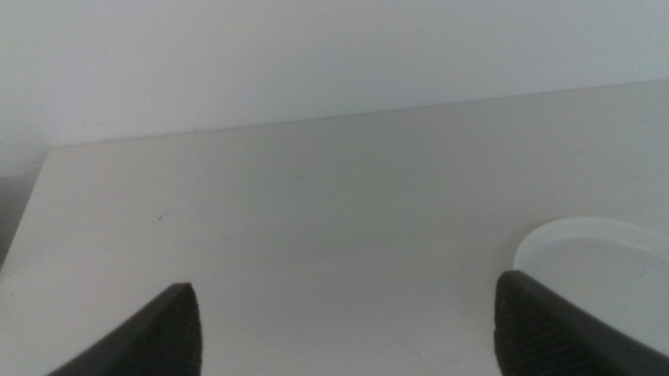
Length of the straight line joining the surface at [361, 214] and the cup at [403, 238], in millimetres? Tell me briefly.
No cup in view, so I can't say.

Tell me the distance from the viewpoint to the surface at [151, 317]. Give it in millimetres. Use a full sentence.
The estimated depth of the surface at [151, 317] from the camera is 96 millimetres.

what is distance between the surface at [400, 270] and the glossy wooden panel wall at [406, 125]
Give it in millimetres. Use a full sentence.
I can't answer that: there isn't a glossy wooden panel wall in the photo.

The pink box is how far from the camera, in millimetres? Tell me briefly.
The camera can't see the pink box from here.

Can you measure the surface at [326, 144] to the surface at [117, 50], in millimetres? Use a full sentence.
A straight line from the surface at [326, 144] to the surface at [117, 50] would be 265 millimetres long.

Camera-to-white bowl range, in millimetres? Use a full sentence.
The white bowl appears at a camera distance of 474 millimetres.

